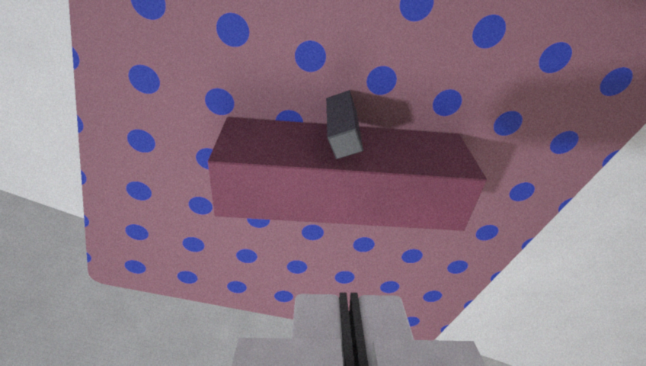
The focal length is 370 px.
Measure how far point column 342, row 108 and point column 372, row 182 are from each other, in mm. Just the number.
49
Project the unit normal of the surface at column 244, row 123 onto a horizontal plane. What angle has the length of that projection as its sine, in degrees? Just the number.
90
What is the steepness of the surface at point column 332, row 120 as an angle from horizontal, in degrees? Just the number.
90
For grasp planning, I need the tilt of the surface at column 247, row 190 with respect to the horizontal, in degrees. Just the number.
0
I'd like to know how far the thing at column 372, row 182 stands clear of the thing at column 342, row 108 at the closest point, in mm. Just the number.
5
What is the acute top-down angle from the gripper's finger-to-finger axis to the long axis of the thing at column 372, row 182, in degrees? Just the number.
3
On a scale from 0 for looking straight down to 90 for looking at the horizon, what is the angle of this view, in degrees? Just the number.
37
